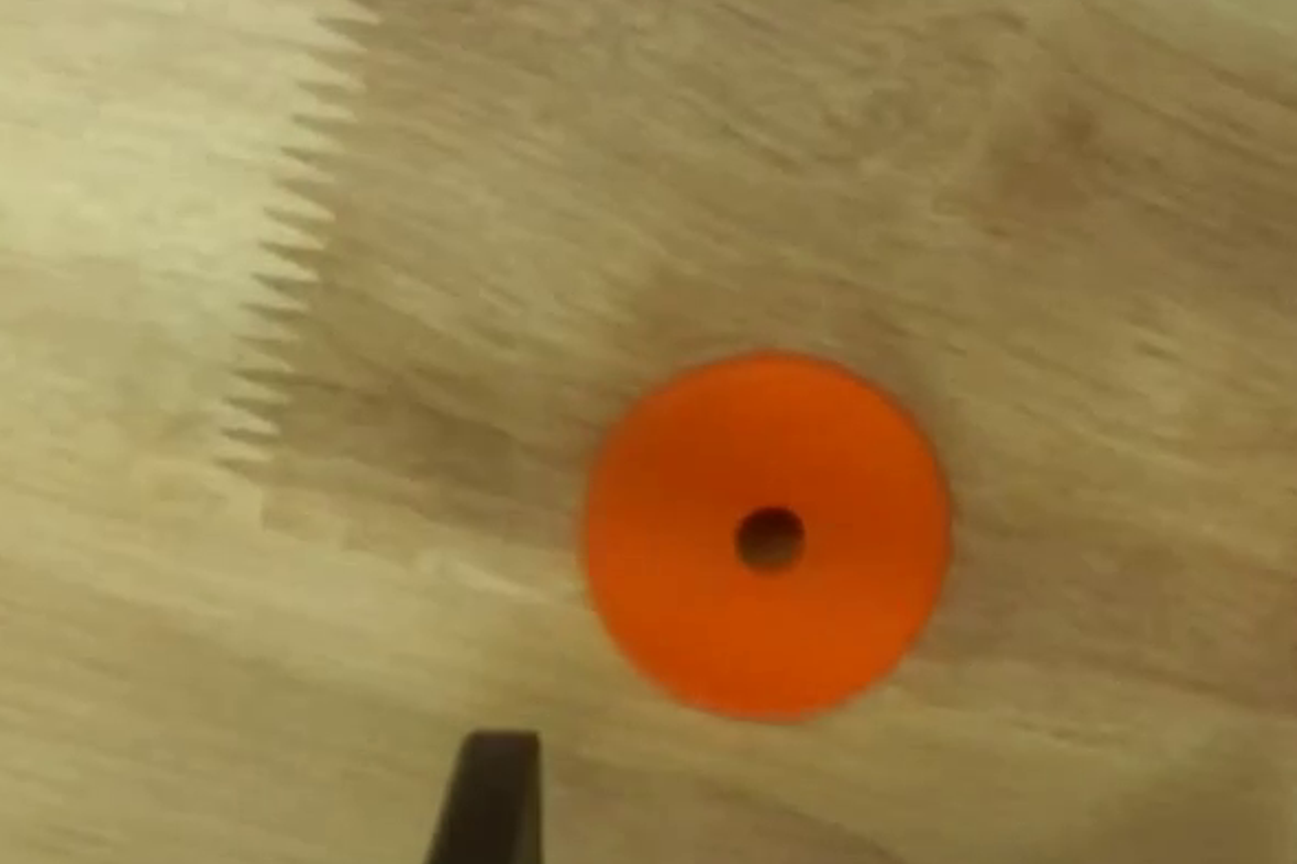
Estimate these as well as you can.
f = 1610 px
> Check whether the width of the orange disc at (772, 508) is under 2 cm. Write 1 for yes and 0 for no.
0
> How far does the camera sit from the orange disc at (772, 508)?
around 16.2 cm
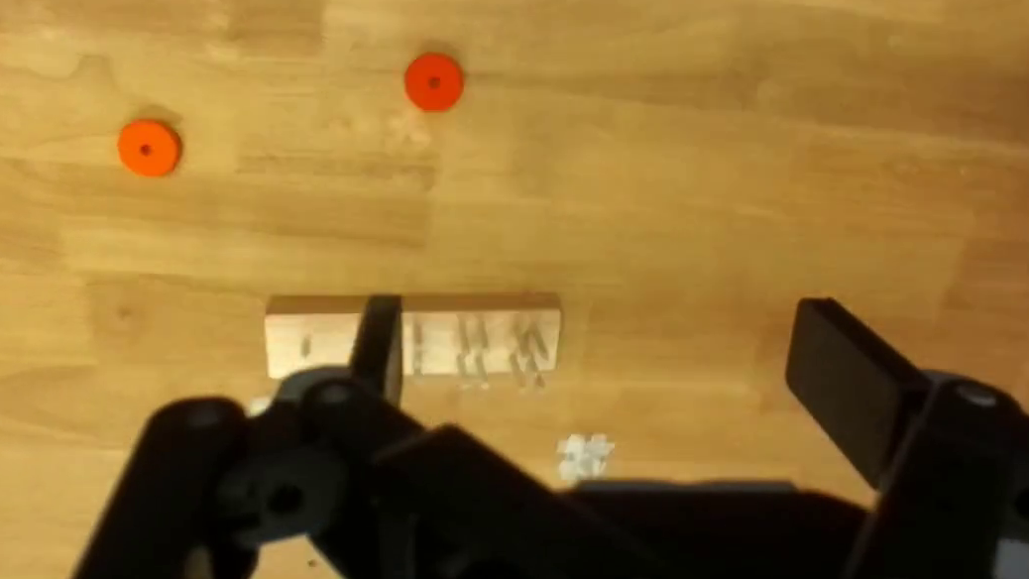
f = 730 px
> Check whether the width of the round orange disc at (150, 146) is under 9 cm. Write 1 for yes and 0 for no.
1
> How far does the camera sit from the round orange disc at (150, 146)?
around 45.6 cm
